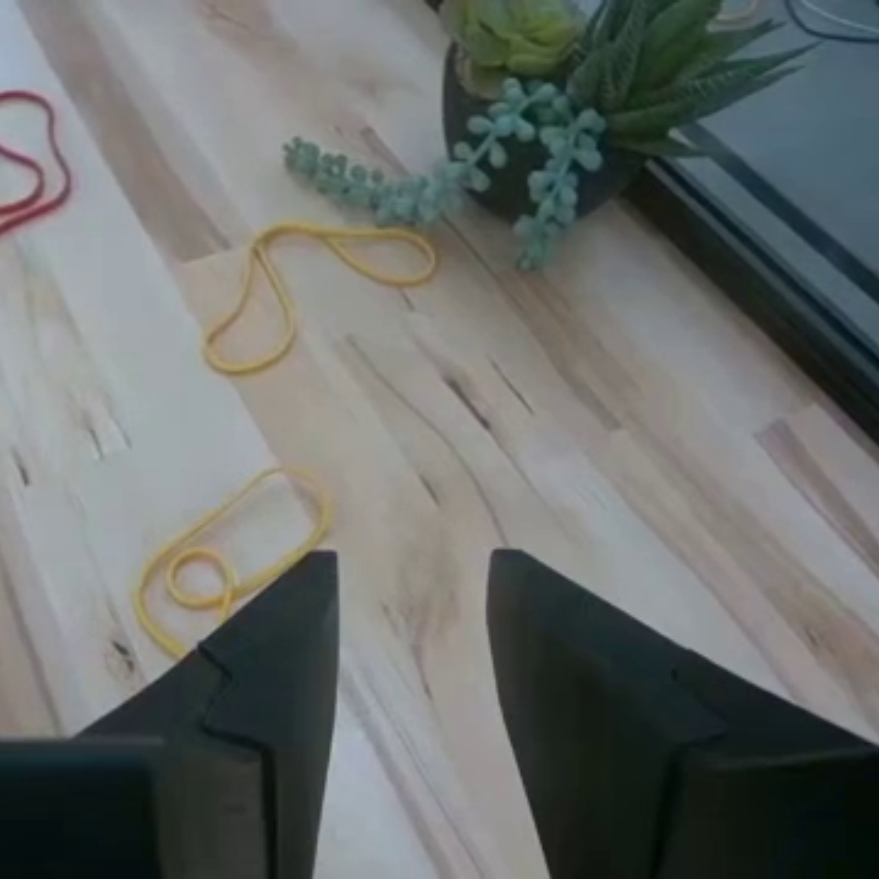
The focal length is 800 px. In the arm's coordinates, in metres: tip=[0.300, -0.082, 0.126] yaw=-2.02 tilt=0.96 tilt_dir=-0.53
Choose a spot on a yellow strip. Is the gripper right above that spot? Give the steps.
Yellow strip: pixel (177, 553)
Where the gripper would land: (317, 789)
Gap right in the picture ≈ -0.048 m
Gap up in the picture ≈ 0.072 m
Picture right, in the arm's axes = (cos(yaw), sin(yaw)) = (cos(-2.02), sin(-2.02)) = (-0.434, -0.901)
Picture up, in the arm's axes = (-sin(yaw), cos(yaw)) = (0.901, -0.434)
Move = gap right × picture right + gap up × picture up = -0.048 × (-0.434, -0.901) + 0.072 × (0.901, -0.434) = (0.086, 0.012) m
Target = tip + move = (0.300, -0.082) + (0.086, 0.012) = (0.386, -0.070) m
Length of the move = √(0.086² + 0.012²) = 0.087 m
Lined up (within 0.02 m)? 0.087 ≥ 0.02, so no
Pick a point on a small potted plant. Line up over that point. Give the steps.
Small potted plant: pixel (572, 89)
Where the gripper would land: (317, 789)
Gap right in the picture ≈ 0.086 m
Gap up in the picture ≈ 0.243 m
Picture right, in the arm's axes = (cos(yaw), sin(yaw)) = (cos(-2.02), sin(-2.02)) = (-0.434, -0.901)
Picture up, in the arm's axes = (-sin(yaw), cos(yaw)) = (0.901, -0.434)
Move = gap right × picture right + gap up × picture up = 0.086 × (-0.434, -0.901) + 0.243 × (0.901, -0.434) = (0.182, -0.183) m
Target = tip + move = (0.300, -0.082) + (0.182, -0.183) = (0.482, -0.265) m
Length of the move = √(0.182² + (-0.183)²) = 0.258 m
Lined up to begin with (within 0.02 m)? 0.258 ≥ 0.02, so no
